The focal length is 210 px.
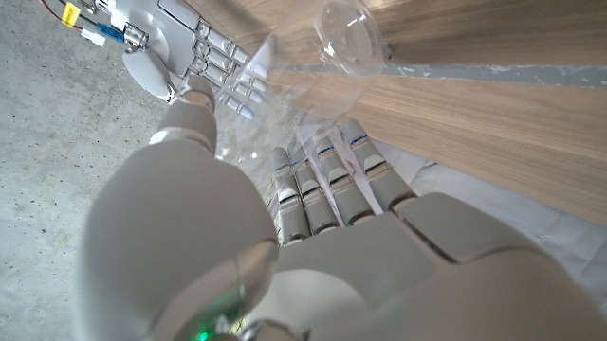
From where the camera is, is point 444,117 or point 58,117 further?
point 58,117

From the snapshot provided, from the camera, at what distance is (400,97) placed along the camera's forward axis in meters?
0.281

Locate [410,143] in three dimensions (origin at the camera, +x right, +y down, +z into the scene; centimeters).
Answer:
(21.7, -5.9, 41.2)

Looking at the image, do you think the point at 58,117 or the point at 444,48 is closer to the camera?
the point at 444,48

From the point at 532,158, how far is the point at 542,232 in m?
0.139

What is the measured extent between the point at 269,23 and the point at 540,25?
308 millimetres

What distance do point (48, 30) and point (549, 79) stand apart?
2.955ft

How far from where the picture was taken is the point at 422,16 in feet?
0.525

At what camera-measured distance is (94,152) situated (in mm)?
642

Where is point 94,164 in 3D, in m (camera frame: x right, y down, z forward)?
(-0.631, -0.034, 0.651)

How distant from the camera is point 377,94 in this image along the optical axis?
1.038ft

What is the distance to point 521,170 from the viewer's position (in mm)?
258

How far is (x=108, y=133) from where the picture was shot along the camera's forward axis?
642 mm

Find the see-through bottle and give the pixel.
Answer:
(284, 95)

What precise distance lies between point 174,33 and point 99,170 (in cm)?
61.0

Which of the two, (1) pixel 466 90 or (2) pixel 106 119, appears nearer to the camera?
(1) pixel 466 90

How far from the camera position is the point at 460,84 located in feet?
0.647

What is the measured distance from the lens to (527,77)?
15.1cm
